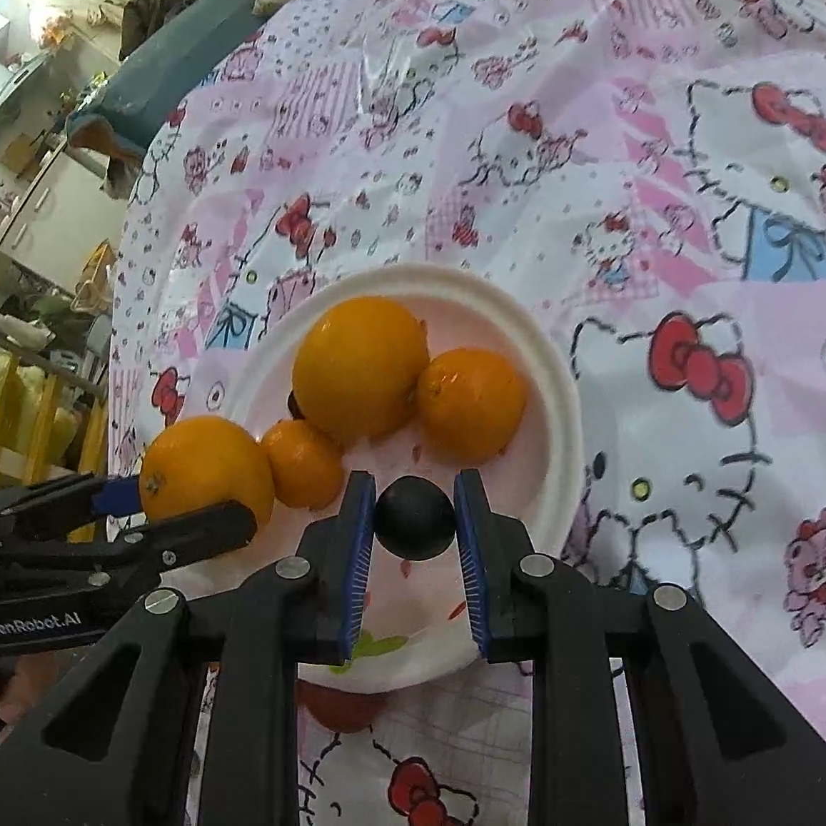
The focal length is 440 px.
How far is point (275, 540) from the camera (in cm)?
20.7
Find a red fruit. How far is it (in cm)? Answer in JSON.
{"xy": [347, 709], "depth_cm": 14.1}
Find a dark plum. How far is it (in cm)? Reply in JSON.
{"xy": [416, 517], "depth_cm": 11.1}
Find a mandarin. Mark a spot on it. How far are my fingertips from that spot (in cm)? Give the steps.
Where the fingertips would meet: at (418, 495), depth ≈ 12.9 cm
Mandarin: at (472, 402), depth ≈ 15.9 cm
Ahead = object depth − fingertip depth = 15.9 − 12.9 = 3.0 cm
Right of the fingertips ≈ 2.0 cm
Down from the fingertips ≈ -2.6 cm
Straight-line distance = √(ahead² + right² + down²) = √(3.0² + 2.0² + (-2.6)²) = 4.4 cm
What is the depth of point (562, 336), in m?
0.17
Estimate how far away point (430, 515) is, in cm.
11.2
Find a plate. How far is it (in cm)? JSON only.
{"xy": [557, 398], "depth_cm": 15.3}
